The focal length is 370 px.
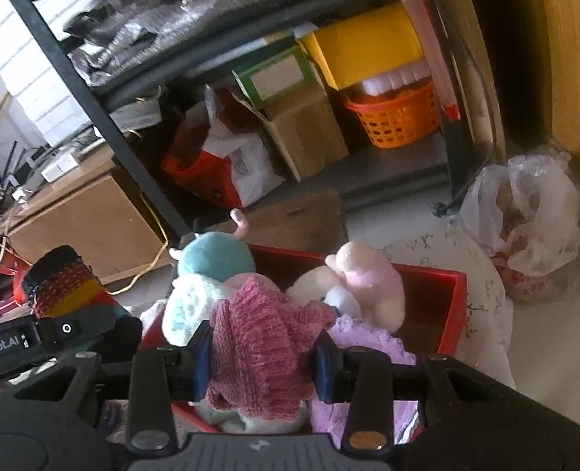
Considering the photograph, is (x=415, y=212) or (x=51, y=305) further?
(x=415, y=212)

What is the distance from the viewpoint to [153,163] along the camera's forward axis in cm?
65.6

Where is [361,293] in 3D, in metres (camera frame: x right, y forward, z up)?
(0.054, 0.274, -0.043)

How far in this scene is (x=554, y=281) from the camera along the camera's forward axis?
49.5 centimetres

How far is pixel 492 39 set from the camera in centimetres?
67.4

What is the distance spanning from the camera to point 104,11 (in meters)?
0.41

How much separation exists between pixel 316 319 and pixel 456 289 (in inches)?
6.67

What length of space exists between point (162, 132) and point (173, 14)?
12.44 inches

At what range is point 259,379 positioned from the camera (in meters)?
0.11

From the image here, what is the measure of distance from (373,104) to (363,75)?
0.286ft

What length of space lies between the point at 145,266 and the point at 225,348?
730 millimetres

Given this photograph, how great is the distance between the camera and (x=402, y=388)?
0.270 ft

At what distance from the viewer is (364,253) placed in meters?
0.28

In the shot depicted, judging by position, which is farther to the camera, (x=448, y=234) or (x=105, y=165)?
(x=105, y=165)

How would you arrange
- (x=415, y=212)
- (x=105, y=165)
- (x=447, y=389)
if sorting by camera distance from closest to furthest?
(x=447, y=389)
(x=105, y=165)
(x=415, y=212)

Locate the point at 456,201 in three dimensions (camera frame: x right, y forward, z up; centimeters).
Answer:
(32.8, 67.2, 6.7)

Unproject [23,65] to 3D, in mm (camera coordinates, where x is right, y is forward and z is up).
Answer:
(-703, 725, 470)

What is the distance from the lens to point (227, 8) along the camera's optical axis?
0.44 m

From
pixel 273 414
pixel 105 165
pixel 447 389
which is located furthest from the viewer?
pixel 105 165

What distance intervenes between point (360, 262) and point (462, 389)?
0.20m

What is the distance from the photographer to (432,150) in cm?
68.2

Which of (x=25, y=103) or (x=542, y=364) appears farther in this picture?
(x=25, y=103)

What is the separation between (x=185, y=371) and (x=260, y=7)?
0.51 meters
